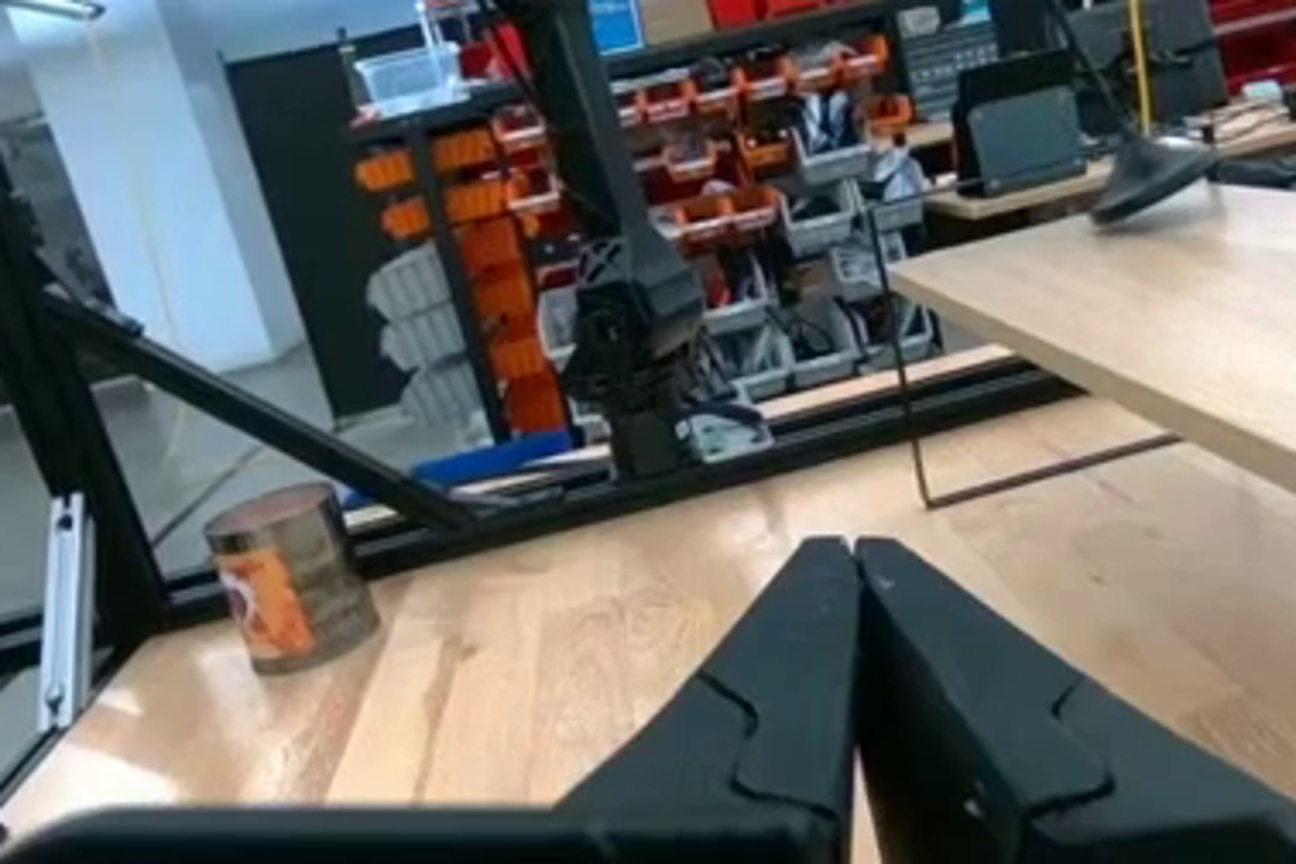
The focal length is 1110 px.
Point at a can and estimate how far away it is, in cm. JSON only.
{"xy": [276, 581], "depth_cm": 62.6}
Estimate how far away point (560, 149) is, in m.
0.716
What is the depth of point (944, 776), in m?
0.072
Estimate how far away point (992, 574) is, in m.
0.556
